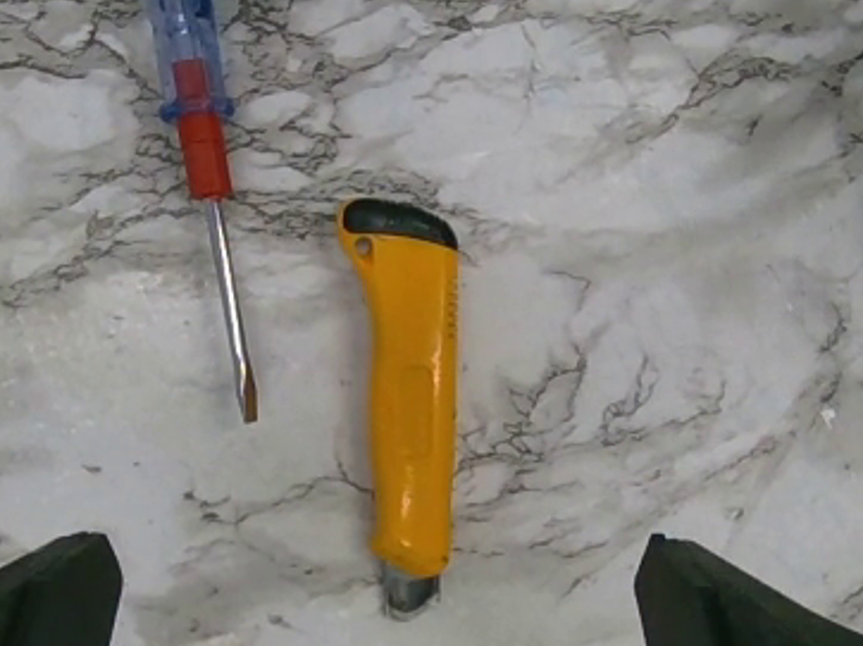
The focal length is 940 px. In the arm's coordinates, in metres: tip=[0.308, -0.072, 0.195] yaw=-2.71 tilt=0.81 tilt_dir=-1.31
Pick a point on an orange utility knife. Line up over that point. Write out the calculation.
Orange utility knife: at (401, 246)
Where the gripper would land: (311, 457)
Gap right in the picture ~ 0.028 m
Gap up in the picture ~ 0.070 m
Picture right, in the arm's axes = (cos(yaw), sin(yaw)) = (cos(-2.71), sin(-2.71)) = (-0.908, -0.418)
Picture up, in the arm's axes = (-sin(yaw), cos(yaw)) = (0.418, -0.908)
Move = gap right * picture right + gap up * picture up = 0.028 * (-0.908, -0.418) + 0.070 * (0.418, -0.908) = (0.004, -0.075) m
Target = tip + move = (0.308, -0.072) + (0.004, -0.075) = (0.312, -0.147) m
Length of the move = sqrt(0.004**2 + (-0.075)**2) = 0.075 m
Lined up before moving (within 0.02 m)? 0.075 >= 0.02, so no
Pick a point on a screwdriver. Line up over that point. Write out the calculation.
Screwdriver: at (184, 44)
Where the gripper would land: (311, 457)
Gap right in the picture ~ -0.039 m
Gap up in the picture ~ 0.131 m
Picture right, in the arm's axes = (cos(yaw), sin(yaw)) = (cos(-2.71), sin(-2.71)) = (-0.908, -0.418)
Picture up, in the arm's axes = (-sin(yaw), cos(yaw)) = (0.418, -0.908)
Move = gap right * picture right + gap up * picture up = -0.039 * (-0.908, -0.418) + 0.131 * (0.418, -0.908) = (0.090, -0.103) m
Target = tip + move = (0.308, -0.072) + (0.090, -0.103) = (0.398, -0.175) m
Length of the move = sqrt(0.090**2 + (-0.103)**2) = 0.137 m
Lined up before moving (within 0.02 m)? 0.137 >= 0.02, so no
